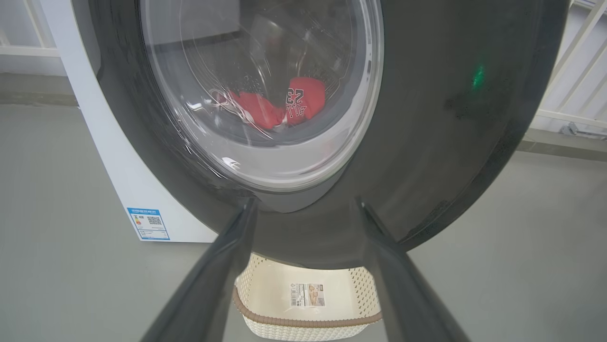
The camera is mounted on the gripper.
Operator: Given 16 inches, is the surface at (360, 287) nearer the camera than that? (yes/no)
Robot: no
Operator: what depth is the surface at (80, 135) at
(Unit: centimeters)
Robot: 91.1 centimeters
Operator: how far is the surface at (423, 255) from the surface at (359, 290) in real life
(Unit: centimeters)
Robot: 27.3 centimeters
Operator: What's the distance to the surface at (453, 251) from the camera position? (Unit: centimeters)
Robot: 71.6 centimeters
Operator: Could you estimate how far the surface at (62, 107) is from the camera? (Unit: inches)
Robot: 41.4 inches
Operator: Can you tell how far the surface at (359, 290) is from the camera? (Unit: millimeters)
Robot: 545 millimeters
